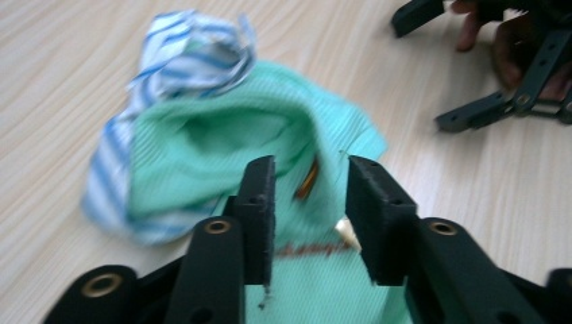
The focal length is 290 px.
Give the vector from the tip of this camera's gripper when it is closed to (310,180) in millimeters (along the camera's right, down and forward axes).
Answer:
(5, 3, 58)

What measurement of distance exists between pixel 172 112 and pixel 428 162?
0.168 m

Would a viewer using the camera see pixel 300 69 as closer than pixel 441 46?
Yes

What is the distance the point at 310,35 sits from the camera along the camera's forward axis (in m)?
0.235

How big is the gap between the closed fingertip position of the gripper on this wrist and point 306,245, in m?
0.065

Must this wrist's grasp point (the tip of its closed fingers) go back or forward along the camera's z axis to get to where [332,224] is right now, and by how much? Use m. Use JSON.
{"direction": "forward", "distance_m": 0.054}

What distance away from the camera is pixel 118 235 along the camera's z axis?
0.153m

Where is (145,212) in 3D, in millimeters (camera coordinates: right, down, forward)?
(-73, 26, 151)

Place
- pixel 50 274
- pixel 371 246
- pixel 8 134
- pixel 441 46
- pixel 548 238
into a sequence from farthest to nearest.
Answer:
pixel 441 46
pixel 548 238
pixel 8 134
pixel 50 274
pixel 371 246

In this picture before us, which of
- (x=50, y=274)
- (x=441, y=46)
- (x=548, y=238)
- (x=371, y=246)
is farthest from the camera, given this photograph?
(x=441, y=46)

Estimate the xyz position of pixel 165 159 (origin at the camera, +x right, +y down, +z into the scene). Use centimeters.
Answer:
(-6.7, -0.1, 16.1)

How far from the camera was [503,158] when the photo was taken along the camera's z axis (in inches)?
8.30

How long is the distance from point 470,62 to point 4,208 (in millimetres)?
335

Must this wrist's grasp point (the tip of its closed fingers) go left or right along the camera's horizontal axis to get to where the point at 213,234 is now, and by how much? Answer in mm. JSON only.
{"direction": "left", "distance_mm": 26}

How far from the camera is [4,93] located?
0.177m

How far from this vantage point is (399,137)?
206mm

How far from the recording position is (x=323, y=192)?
0.168m

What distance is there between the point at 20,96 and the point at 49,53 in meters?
0.036

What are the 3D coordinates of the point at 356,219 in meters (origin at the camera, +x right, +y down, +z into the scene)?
(0.023, 0.018, 0.095)

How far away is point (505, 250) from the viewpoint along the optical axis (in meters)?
0.181

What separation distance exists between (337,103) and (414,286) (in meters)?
0.150

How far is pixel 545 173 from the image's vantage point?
0.210 meters

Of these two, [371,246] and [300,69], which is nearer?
[371,246]

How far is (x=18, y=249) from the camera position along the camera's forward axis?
14.4 cm

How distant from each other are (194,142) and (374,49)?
0.163 metres

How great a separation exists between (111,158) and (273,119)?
9.5cm

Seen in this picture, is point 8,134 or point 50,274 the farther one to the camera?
point 8,134
